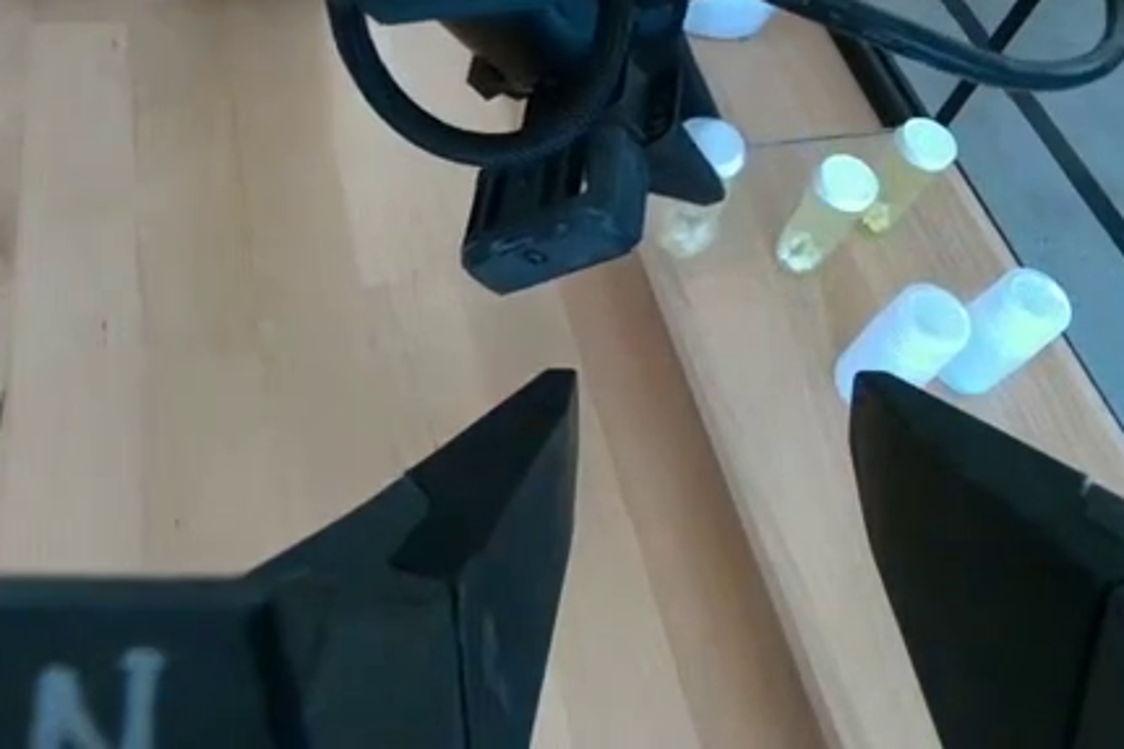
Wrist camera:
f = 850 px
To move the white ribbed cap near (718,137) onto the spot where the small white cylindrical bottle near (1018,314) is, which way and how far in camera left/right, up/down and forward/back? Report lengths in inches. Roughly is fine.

right 5in; down 3in; forward 1in

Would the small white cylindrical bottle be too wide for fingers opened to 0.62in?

yes

